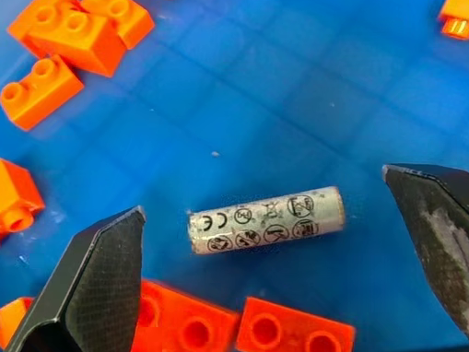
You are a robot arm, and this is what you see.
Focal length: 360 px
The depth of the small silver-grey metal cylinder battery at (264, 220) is 11.3 centimeters.
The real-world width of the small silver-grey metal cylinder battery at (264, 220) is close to 1.4 centimeters.
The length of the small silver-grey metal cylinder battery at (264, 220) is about 4.9 centimeters.
